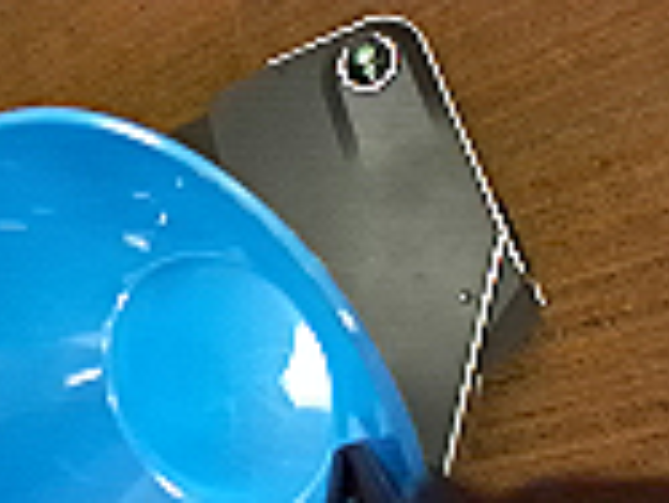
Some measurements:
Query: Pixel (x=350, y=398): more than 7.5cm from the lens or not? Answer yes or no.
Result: Yes.
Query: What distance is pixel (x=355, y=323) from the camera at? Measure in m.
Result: 0.102m.
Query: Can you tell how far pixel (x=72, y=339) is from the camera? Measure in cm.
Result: 18.0cm.
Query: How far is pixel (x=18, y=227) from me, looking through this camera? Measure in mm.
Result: 151mm.
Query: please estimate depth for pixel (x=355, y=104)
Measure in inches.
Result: 18.2in.
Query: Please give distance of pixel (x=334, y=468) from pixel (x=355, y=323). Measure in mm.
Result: 34mm.
